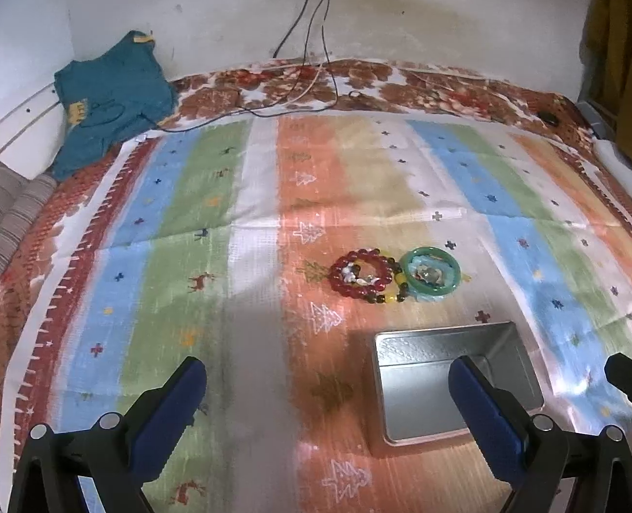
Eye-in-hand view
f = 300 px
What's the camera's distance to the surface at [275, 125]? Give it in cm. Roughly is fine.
63 centimetres.
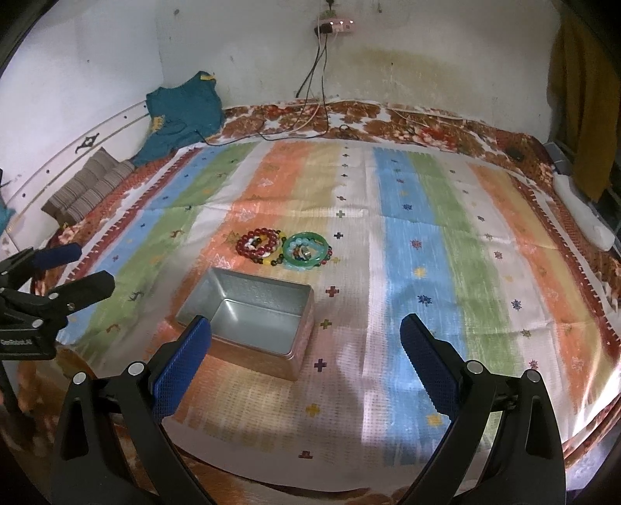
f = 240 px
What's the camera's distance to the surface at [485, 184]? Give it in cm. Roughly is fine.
56 centimetres.
